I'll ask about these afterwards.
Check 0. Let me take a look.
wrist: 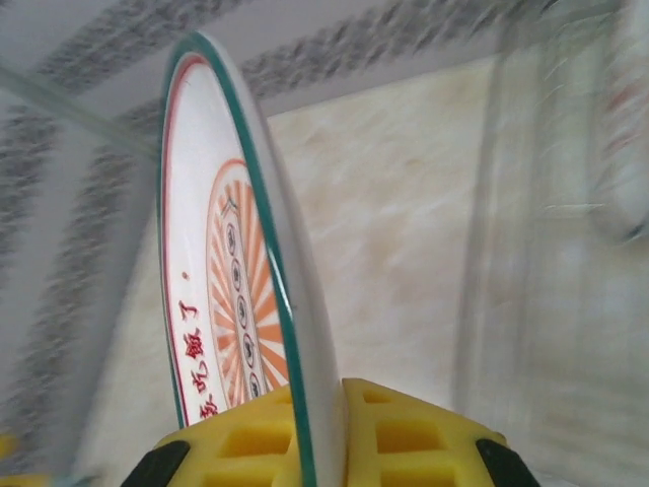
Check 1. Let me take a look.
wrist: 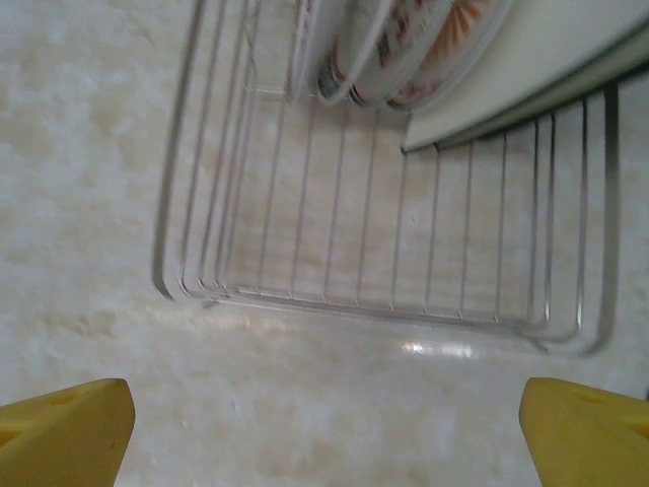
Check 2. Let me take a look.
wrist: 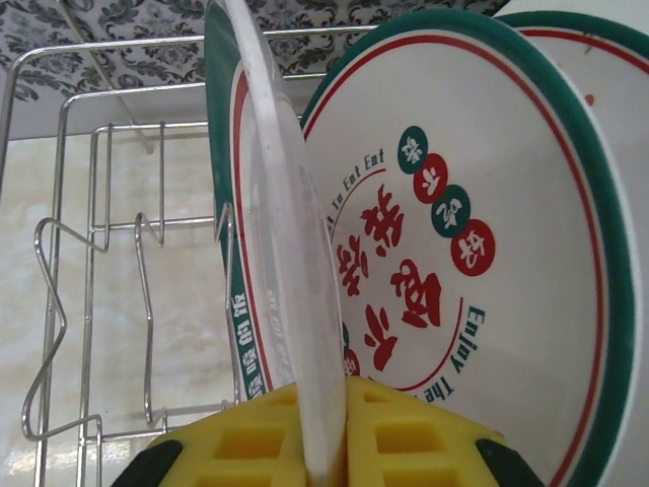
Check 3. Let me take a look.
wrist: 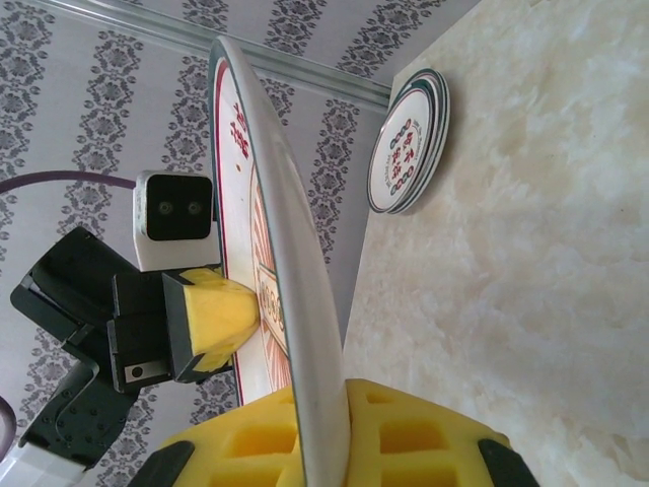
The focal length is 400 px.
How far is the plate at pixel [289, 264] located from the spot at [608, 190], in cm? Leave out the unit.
30.0
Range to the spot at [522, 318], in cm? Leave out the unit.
32.9
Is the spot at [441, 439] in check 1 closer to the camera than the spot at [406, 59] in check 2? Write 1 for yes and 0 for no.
0
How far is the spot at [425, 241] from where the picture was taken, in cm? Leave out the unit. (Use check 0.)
40.3
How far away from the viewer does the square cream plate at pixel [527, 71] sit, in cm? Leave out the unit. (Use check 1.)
24.5
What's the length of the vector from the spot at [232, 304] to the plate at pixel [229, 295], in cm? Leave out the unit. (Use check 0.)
0.4
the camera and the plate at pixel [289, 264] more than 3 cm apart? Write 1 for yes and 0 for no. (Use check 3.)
1
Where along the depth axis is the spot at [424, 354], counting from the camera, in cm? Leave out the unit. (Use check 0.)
36.8
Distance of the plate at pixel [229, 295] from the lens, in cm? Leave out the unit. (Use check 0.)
17.1
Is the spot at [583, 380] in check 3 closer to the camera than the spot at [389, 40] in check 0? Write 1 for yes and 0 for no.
1
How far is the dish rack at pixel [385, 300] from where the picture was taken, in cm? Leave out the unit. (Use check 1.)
37.3
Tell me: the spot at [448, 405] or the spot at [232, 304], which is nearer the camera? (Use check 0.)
spot at [232, 304]
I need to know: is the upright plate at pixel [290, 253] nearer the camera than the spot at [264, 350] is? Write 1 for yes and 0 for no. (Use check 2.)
1
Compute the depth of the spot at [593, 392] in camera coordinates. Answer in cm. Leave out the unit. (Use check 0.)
28.8
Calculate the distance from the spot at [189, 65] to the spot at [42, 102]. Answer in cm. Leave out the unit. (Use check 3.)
24.1
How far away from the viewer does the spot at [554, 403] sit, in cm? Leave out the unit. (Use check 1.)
8.2
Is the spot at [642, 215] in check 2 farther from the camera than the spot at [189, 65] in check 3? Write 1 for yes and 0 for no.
0
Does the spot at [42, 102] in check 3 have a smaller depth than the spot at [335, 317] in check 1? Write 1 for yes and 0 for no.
0
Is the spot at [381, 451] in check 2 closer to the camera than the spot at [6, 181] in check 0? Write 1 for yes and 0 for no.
1
